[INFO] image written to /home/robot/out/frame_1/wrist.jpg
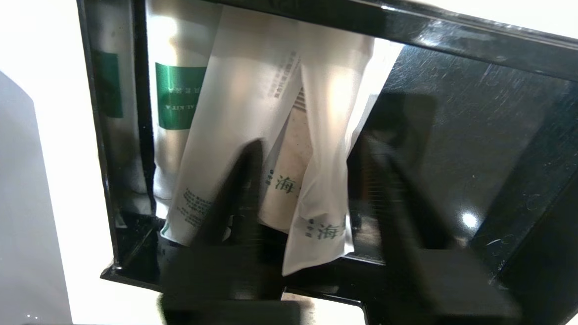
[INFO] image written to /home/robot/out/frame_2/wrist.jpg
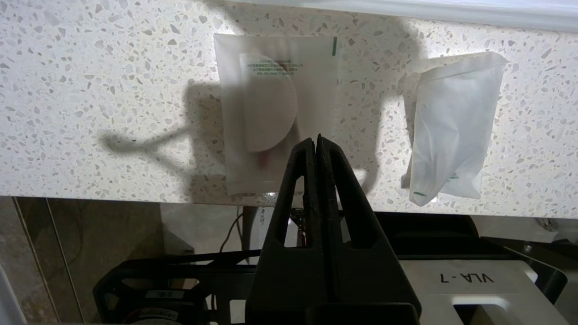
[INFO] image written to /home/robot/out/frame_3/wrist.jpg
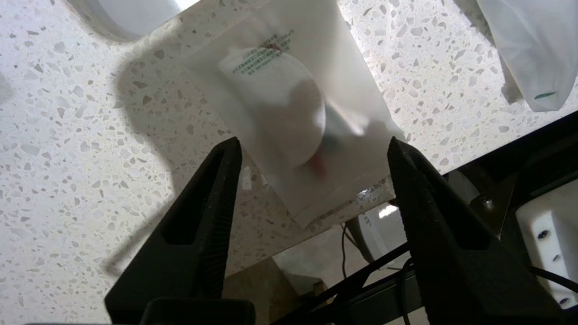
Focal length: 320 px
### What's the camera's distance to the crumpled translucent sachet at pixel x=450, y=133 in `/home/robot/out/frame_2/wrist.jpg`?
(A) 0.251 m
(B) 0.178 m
(B)

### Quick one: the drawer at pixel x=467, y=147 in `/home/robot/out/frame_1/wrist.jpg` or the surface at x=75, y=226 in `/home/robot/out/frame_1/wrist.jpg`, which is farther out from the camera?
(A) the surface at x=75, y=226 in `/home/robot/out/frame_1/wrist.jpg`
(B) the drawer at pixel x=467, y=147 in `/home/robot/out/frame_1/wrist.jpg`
(A)

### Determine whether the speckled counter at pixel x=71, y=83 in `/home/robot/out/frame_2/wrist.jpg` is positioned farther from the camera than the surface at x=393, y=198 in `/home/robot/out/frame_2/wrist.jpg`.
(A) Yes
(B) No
(B)

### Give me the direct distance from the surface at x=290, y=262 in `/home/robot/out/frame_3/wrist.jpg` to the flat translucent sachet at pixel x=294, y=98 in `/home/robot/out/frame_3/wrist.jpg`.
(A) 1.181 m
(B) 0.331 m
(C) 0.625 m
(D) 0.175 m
(A)

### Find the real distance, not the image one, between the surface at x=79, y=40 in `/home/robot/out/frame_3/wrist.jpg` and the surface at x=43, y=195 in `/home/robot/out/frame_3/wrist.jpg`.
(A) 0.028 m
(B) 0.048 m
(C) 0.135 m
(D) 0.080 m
(D)

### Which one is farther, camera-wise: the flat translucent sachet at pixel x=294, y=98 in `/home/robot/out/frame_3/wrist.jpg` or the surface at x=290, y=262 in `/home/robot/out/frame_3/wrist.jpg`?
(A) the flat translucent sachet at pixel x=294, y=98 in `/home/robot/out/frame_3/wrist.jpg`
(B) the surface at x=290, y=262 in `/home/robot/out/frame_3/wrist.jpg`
(B)

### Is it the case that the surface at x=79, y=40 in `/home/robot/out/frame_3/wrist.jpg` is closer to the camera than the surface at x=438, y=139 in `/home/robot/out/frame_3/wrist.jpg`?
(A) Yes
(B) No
(A)

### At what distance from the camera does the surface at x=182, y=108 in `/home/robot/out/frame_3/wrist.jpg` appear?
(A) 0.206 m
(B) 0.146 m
(B)

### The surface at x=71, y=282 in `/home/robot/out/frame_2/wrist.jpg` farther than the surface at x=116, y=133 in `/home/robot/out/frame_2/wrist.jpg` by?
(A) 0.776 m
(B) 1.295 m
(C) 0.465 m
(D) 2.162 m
(C)

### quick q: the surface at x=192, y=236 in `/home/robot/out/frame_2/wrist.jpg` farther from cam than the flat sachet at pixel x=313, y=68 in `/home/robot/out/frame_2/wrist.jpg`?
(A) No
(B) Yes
(B)

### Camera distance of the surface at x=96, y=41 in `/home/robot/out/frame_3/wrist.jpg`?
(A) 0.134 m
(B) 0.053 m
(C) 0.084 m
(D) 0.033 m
(A)

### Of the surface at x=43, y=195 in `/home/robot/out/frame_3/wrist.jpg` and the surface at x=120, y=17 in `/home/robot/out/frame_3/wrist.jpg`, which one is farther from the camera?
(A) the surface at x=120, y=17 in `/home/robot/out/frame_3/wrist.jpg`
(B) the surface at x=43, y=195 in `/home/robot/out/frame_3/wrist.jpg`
(B)

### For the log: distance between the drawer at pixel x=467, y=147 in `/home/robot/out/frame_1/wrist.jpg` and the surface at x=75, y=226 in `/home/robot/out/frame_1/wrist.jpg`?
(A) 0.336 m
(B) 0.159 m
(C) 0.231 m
(C)

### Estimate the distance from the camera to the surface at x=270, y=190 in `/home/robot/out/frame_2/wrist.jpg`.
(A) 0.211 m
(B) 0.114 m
(A)

